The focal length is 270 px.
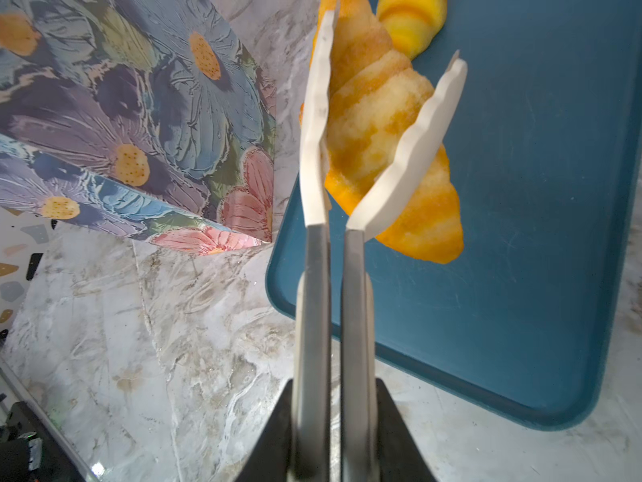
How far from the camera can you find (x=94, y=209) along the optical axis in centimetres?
23.5

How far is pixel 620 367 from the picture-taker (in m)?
0.163

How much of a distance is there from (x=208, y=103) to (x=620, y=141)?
0.329m

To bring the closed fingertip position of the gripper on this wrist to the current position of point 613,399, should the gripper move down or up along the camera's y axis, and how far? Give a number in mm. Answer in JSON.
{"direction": "down", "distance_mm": 44}

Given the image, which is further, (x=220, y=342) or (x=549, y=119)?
(x=220, y=342)

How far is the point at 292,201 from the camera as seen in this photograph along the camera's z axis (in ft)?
0.970

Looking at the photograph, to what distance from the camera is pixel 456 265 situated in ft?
0.699

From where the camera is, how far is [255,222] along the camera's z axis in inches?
11.55

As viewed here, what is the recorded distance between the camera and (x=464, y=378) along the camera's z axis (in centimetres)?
19.5

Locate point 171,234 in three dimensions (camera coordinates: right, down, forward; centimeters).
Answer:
(-15.8, -0.7, 29.6)

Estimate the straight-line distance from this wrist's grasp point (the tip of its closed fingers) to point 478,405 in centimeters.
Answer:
14.5

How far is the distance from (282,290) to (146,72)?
0.201m

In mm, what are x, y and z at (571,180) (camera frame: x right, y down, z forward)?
(188, -42, 192)

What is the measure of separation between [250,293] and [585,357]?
0.942ft

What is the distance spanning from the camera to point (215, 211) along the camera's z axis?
249 millimetres

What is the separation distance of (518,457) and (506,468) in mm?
11

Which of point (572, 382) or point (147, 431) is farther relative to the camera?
point (147, 431)

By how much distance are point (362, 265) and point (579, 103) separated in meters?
0.255

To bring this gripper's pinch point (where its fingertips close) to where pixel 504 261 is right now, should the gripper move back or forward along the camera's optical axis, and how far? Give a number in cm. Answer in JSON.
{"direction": "forward", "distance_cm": 10.5}

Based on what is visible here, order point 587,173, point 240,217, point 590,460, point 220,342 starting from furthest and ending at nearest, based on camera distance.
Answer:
point 220,342, point 240,217, point 587,173, point 590,460

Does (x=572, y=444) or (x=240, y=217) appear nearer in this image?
(x=572, y=444)

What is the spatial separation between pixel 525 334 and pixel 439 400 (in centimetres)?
7.7

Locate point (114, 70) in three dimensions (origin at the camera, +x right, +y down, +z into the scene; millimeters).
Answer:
(-132, -103, 179)

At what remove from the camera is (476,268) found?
206mm

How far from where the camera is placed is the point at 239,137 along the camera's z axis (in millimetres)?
282

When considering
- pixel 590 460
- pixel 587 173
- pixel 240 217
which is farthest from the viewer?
pixel 240 217

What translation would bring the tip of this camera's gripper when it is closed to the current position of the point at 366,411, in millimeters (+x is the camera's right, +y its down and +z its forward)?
(7, -13, -32)
